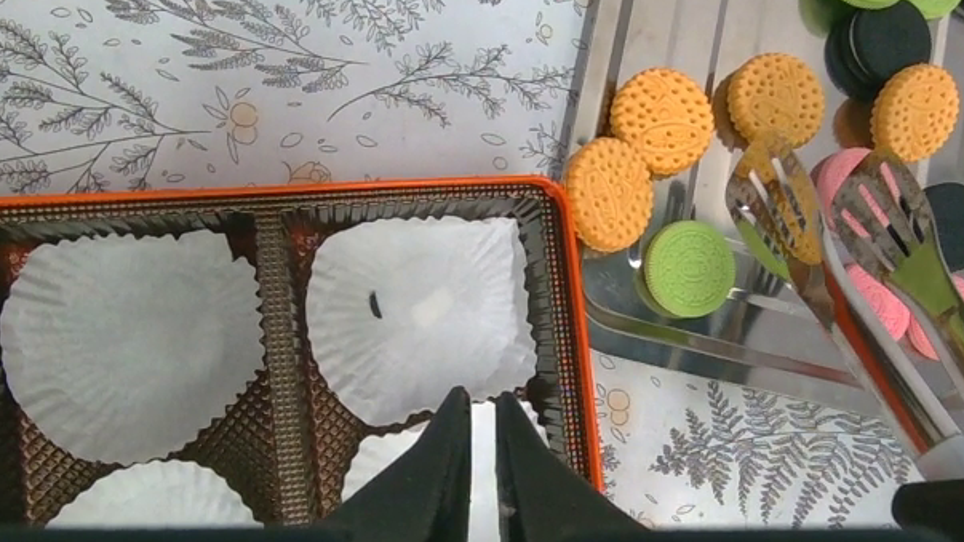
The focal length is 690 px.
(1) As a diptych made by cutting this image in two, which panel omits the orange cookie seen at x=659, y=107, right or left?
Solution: left
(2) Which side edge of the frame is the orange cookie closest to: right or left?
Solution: right
